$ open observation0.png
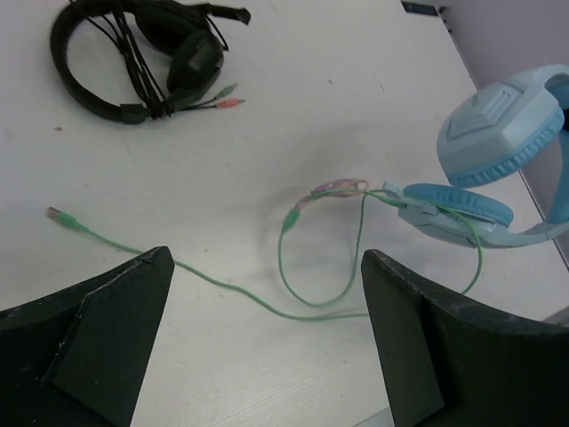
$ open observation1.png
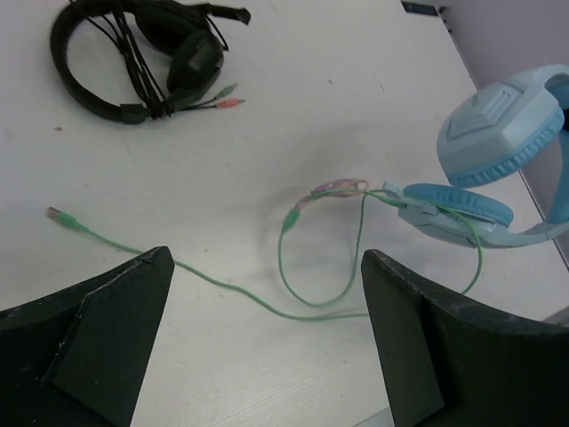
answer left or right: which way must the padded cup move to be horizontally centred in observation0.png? Left.
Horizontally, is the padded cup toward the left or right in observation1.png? Right.
